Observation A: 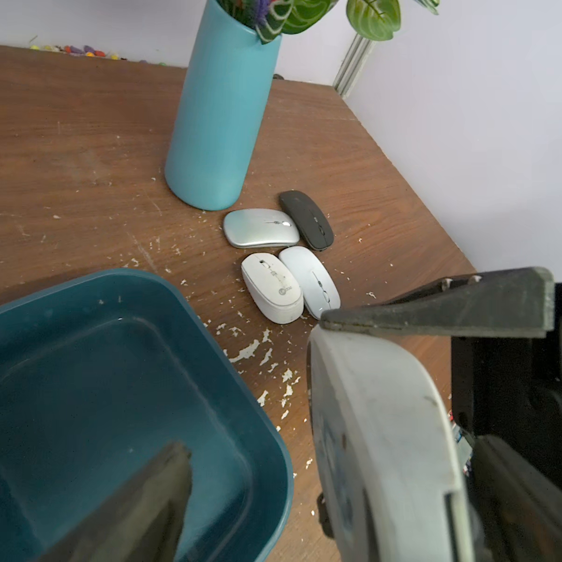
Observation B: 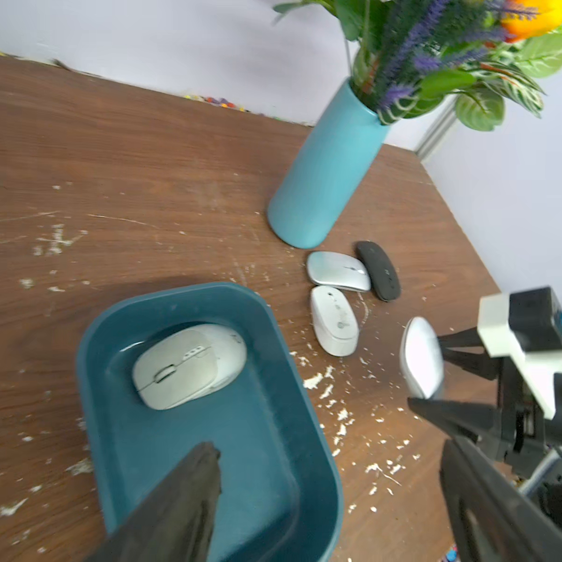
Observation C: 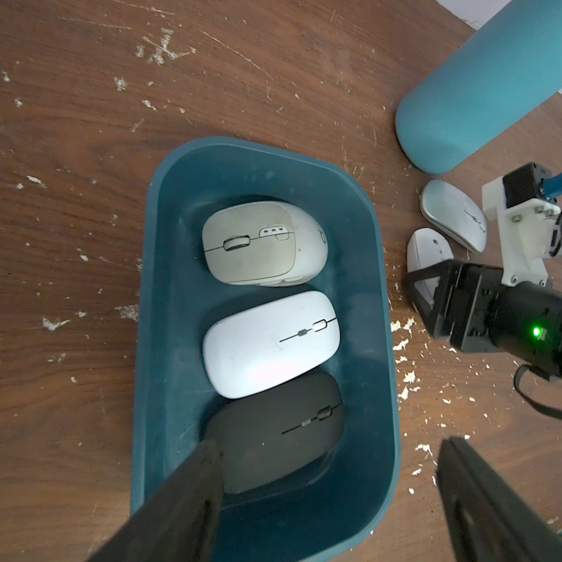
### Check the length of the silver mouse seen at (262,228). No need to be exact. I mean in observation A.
10 cm

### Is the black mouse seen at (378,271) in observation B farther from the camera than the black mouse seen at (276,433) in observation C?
Yes

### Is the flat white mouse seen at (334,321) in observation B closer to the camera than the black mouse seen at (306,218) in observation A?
Yes

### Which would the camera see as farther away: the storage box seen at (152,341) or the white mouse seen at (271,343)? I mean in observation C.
The white mouse

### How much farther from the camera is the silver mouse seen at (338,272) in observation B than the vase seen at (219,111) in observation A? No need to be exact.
15 cm

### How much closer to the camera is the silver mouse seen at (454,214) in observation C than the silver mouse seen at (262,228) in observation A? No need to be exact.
6 cm

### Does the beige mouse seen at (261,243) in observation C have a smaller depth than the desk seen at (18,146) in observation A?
Yes

